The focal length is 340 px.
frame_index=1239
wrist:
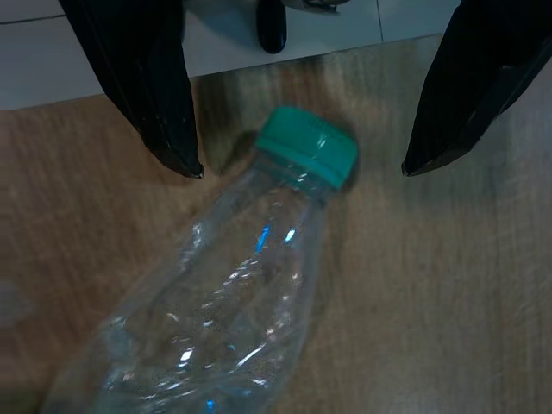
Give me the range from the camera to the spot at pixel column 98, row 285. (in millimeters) 121 millimeters
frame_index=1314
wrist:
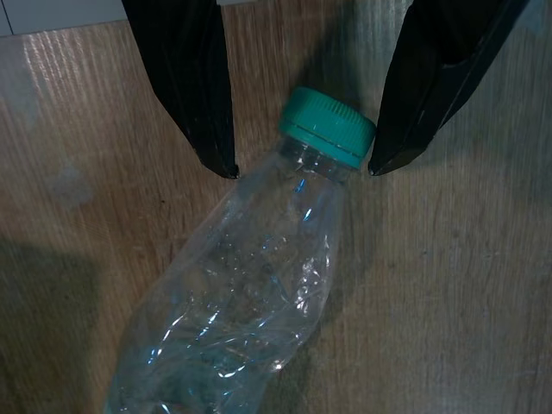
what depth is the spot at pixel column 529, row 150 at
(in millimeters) 134 millimeters
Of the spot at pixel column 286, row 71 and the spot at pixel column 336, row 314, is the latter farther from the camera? yep
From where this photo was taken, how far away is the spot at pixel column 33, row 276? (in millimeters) 160 millimeters
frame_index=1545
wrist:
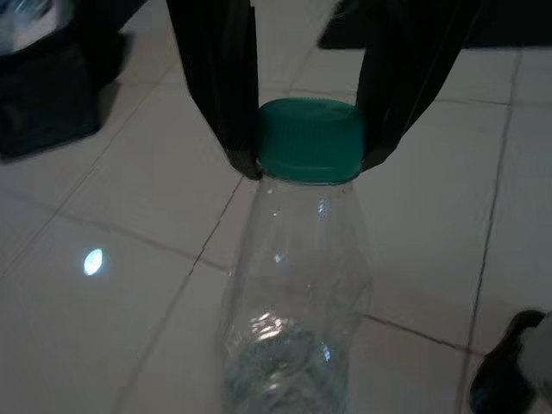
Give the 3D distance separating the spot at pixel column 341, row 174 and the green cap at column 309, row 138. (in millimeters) 13 millimeters
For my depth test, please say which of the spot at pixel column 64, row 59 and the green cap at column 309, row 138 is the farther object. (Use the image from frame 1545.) the spot at pixel column 64, row 59
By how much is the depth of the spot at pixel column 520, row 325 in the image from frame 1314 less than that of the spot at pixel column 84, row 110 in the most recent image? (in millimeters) 794 millimeters
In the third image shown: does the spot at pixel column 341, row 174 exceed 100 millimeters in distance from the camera nope
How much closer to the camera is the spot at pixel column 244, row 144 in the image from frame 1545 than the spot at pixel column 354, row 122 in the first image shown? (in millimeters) 43 millimeters
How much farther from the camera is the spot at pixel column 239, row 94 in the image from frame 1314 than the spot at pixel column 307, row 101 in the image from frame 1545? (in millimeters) 37 millimeters
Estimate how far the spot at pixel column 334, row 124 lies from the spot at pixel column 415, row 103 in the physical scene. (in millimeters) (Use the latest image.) 19 millimeters
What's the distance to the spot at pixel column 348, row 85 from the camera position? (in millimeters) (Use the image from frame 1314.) 127 millimeters
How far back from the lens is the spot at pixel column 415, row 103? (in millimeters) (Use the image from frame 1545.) 77 millimeters
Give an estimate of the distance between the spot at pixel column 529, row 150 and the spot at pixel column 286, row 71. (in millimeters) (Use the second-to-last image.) 101 millimeters
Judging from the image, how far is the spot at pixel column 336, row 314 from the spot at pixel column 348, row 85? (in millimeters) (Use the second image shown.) 95 millimeters
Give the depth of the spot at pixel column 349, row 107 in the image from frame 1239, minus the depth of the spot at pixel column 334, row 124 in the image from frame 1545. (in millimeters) 49 millimeters
